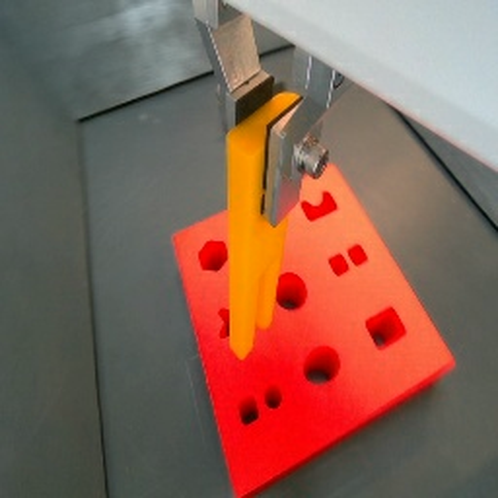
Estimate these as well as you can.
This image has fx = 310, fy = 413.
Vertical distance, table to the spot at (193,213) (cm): 0.0
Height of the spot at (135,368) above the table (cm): 0.0
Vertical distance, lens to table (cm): 34.3
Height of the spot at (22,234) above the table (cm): 6.8
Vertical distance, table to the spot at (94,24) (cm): 9.5
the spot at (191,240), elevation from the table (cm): 5.0
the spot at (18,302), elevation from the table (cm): 6.9
